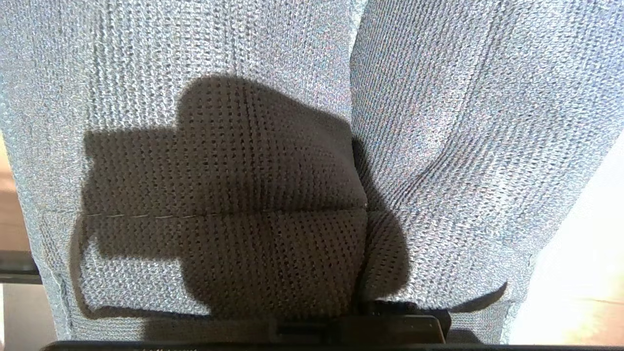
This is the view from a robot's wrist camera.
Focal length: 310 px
From where the picture was taken, the point at (604,192) is about 55.4 centimeters away.
The camera sees the point at (576,311) at a depth of 57.6 centimeters.
In camera coordinates, the point at (578,313) has a depth of 57.7 centimeters.
The point at (561,301) appears at a camera distance of 57.3 centimeters.
Judging by eye, the point at (567,283) is 57.2 centimeters from the camera.
